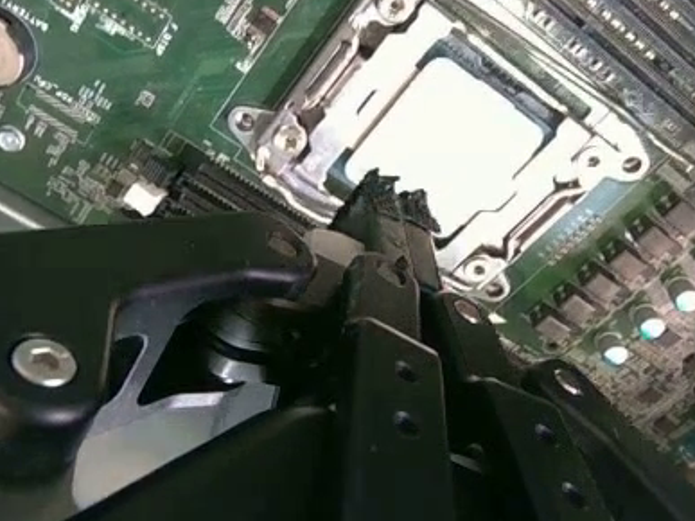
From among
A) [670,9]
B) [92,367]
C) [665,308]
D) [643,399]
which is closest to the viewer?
[92,367]

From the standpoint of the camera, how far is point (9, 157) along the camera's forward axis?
0.21 metres

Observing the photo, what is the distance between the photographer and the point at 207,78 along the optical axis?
0.631ft

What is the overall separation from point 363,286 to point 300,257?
1.1cm

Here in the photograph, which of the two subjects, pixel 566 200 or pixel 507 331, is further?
pixel 507 331

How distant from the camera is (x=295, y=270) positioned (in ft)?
0.36

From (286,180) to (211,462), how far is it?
0.455ft

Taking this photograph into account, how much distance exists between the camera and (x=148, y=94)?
0.642 ft

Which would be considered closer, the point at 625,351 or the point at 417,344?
the point at 417,344

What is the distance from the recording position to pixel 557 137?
191 mm

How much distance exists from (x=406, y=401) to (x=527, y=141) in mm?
122

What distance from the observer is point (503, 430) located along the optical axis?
9.0 centimetres

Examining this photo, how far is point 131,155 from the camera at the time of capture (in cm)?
20.6

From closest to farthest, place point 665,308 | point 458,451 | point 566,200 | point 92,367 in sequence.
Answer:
point 92,367 → point 458,451 → point 566,200 → point 665,308

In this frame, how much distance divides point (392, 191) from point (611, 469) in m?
0.08

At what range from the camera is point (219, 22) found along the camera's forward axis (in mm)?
184

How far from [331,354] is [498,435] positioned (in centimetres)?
2.6

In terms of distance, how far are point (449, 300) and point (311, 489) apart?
5.8cm

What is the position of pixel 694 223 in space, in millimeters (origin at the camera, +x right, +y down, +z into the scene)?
(99, -11, 205)

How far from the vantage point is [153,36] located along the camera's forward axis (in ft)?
0.61

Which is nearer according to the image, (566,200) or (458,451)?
(458,451)

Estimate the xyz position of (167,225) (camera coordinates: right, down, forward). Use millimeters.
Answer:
(-26, -5, 101)

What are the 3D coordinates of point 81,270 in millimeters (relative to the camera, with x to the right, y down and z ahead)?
(-32, 1, 85)
